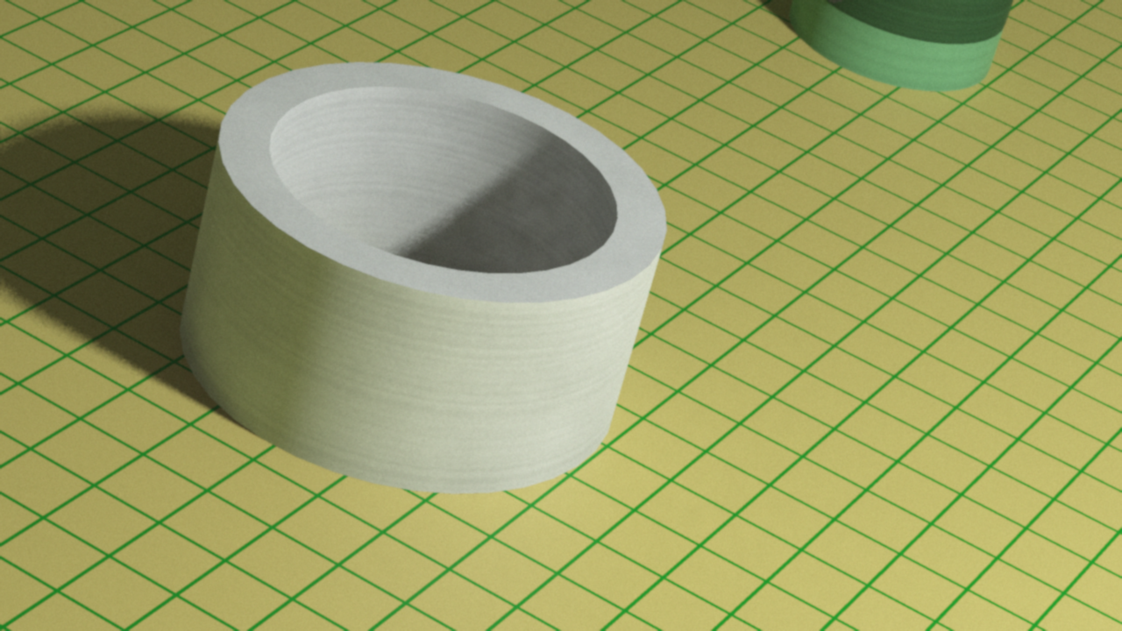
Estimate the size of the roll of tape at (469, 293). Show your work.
Real size ≈ 9.5 cm
Edge pixels: (202, 217), (634, 340)
Size in the image = √((634 − 202)² + (340 − 217)²) = 449 px
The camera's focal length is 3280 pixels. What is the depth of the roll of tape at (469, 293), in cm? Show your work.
Distance = focal length × real size / size in the image = 3280 × 9.5 / 449 = 69.4 cm
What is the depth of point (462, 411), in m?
0.67
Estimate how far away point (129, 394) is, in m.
0.69
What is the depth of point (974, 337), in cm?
79.3
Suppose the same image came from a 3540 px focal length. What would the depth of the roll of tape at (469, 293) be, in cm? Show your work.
Distance = focal length × real size / size in the image = 3540 × 9.5 / 449 = 74.9 cm
